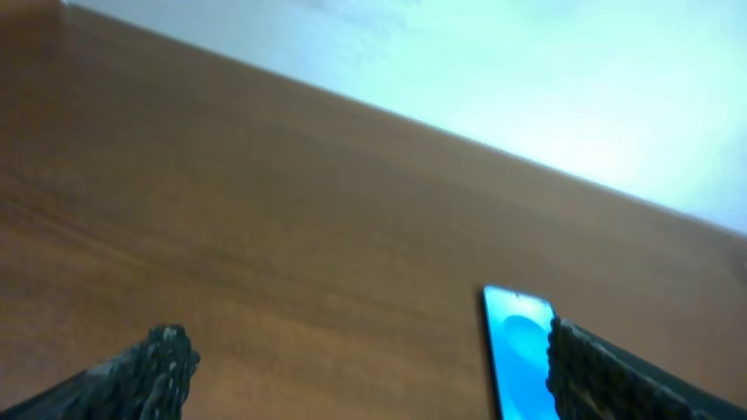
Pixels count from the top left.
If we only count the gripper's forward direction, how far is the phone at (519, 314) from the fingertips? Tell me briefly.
About 204 mm.
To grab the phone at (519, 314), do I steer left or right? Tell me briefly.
Right for the phone at (519, 314).
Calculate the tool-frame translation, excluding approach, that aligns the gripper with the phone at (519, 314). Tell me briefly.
Move 136 mm right and 170 mm down.
